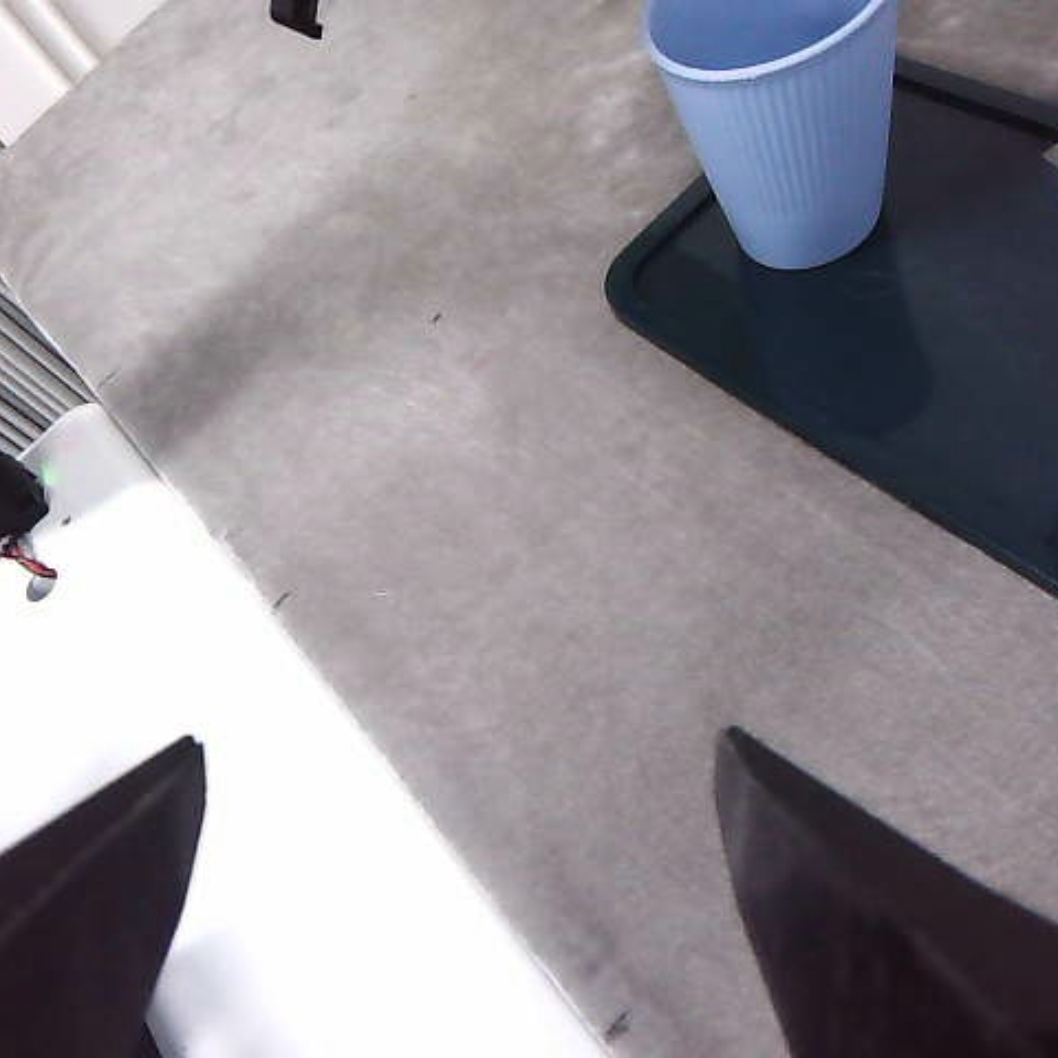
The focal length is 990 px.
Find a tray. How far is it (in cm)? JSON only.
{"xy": [926, 358], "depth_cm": 35.9}
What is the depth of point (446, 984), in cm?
33.0
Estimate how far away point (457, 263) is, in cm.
50.0
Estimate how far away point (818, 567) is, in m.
0.34
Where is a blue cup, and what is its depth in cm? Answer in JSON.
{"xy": [779, 82], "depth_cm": 31.3}
